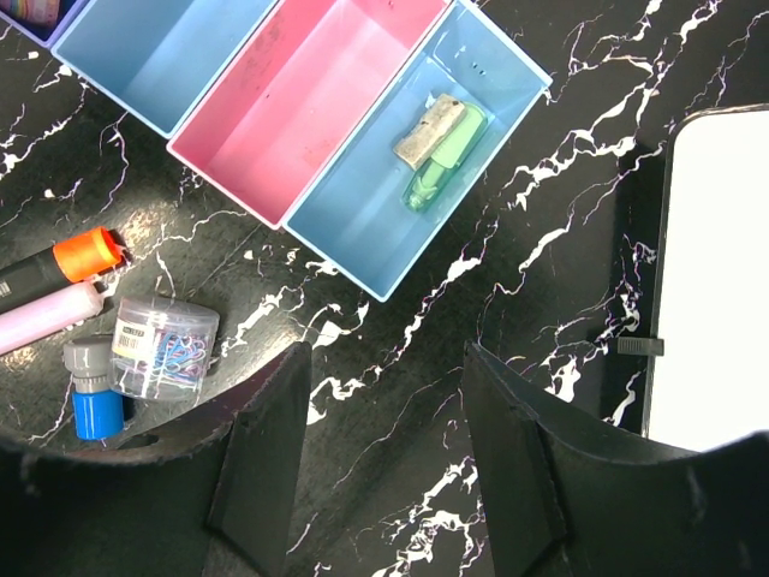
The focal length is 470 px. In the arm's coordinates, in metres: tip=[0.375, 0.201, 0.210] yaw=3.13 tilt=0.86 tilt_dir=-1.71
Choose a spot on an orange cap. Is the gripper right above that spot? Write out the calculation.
Orange cap: at (87, 255)
Spot straight below the gripper: (348, 316)
Offset right in the image ≈ -0.170 m
Offset up in the image ≈ 0.045 m
Image right, in the arm's axes = (cos(yaw), sin(yaw)) = (cos(3.13), sin(3.13)) = (-1.000, 0.012)
Image up, in the arm's axes = (-sin(yaw), cos(yaw)) = (-0.012, -1.000)
Move = offset right × image right + offset up × image up = -0.170 × (-1.000, 0.012) + 0.045 × (-0.012, -1.000) = (0.169, -0.047) m
Goal = tip + move = (0.375, 0.201) + (0.169, -0.047) = (0.544, 0.154) m
Length of the move = √(0.169² + (-0.047)²) = 0.175 m
Lined up (within 0.02 m)? 0.175 ≥ 0.02, so no
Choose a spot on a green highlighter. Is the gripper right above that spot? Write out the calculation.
Green highlighter: at (452, 150)
Spot straight below the gripper: (348, 316)
Offset right in the image ≈ 0.073 m
Offset up in the image ≈ 0.115 m
Image right, in the arm's axes = (cos(yaw), sin(yaw)) = (cos(3.13), sin(3.13)) = (-1.000, 0.012)
Image up, in the arm's axes = (-sin(yaw), cos(yaw)) = (-0.012, -1.000)
Move = offset right × image right + offset up × image up = 0.073 × (-1.000, 0.012) + 0.115 × (-0.012, -1.000) = (-0.074, -0.114) m
Goal = tip + move = (0.375, 0.201) + (-0.074, -0.114) = (0.301, 0.087) m
Length of the move = √((-0.074)² + (-0.114)²) = 0.136 m
Lined up (within 0.02 m)? 0.136 ≥ 0.02, so no
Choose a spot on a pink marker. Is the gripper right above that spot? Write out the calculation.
Pink marker: at (76, 303)
Spot straight below the gripper: (348, 316)
Offset right in the image ≈ -0.179 m
Offset up in the image ≈ 0.013 m
Image right, in the arm's axes = (cos(yaw), sin(yaw)) = (cos(3.13), sin(3.13)) = (-1.000, 0.012)
Image up, in the arm's axes = (-sin(yaw), cos(yaw)) = (-0.012, -1.000)
Move = offset right × image right + offset up × image up = -0.179 × (-1.000, 0.012) + 0.013 × (-0.012, -1.000) = (0.179, -0.015) m
Goal = tip + move = (0.375, 0.201) + (0.179, -0.015) = (0.554, 0.186) m
Length of the move = √(0.179² + (-0.015)²) = 0.180 m
Lined up (within 0.02 m)? 0.180 ≥ 0.02, so no
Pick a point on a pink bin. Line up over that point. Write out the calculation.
Pink bin: at (321, 59)
Spot straight below the gripper: (348, 316)
Offset right in the image ≈ -0.017 m
Offset up in the image ≈ 0.181 m
Image right, in the arm's axes = (cos(yaw), sin(yaw)) = (cos(3.13), sin(3.13)) = (-1.000, 0.012)
Image up, in the arm's axes = (-sin(yaw), cos(yaw)) = (-0.012, -1.000)
Move = offset right × image right + offset up × image up = -0.017 × (-1.000, 0.012) + 0.181 × (-0.012, -1.000) = (0.015, -0.181) m
Goal = tip + move = (0.375, 0.201) + (0.015, -0.181) = (0.390, 0.020) m
Length of the move = √(0.015² + (-0.181)²) = 0.182 m
Already lined up (within 0.02 m)? 0.182 ≥ 0.02, so no
